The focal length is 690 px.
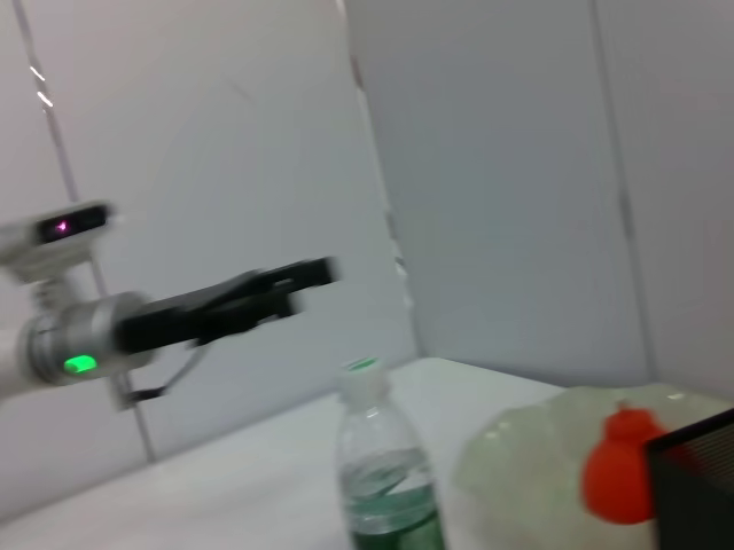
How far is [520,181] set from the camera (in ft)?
2.579

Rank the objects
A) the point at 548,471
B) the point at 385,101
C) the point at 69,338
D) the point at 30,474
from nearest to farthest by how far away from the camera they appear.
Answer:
the point at 69,338
the point at 548,471
the point at 30,474
the point at 385,101

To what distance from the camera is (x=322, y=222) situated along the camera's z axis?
0.968 metres

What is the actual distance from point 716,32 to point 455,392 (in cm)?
48.5

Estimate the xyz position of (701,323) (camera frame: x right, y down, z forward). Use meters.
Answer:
(0.302, 0.044, 0.648)

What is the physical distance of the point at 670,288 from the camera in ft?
2.180

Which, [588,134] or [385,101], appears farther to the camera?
[385,101]

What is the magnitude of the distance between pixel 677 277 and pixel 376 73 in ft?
1.617

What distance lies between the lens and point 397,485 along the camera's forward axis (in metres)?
0.414

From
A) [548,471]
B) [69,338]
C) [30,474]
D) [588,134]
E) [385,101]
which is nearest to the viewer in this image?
[69,338]

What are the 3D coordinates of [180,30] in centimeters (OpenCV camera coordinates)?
(-23.8, -30.3, 86.1)

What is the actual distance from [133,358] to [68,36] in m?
0.470

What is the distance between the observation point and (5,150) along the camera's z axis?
2.522 feet

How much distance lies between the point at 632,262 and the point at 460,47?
316 mm

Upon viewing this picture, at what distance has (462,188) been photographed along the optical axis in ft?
2.855

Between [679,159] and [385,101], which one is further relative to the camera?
[385,101]

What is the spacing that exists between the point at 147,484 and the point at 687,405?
57.9cm

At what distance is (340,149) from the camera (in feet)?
3.196

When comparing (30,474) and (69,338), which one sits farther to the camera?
(30,474)

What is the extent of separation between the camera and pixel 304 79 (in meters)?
0.943

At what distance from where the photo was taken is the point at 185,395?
2.908 feet

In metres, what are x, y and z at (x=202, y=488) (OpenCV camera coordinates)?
(-0.184, 0.227, 0.748)

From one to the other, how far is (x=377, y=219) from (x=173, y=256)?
299 mm
